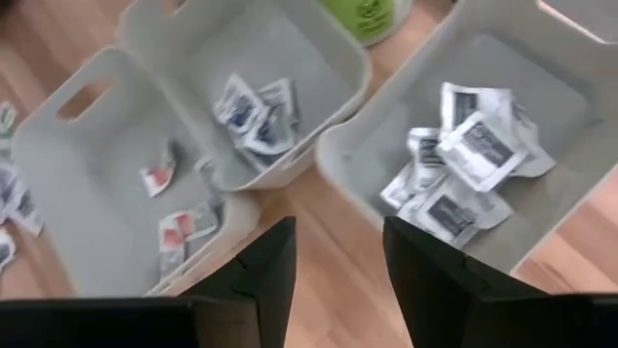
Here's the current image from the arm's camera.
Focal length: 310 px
Q1. Does the white printed packet located at (157, 175) sit on the left-hand side of the gripper in this picture? (Y/N)
A1. Y

Q2. How far ahead, along the approach direction, is the white printed packet located at (157, 175) from the gripper fingers? Tell me briefly.
A2. About 20.1 cm along the axis.

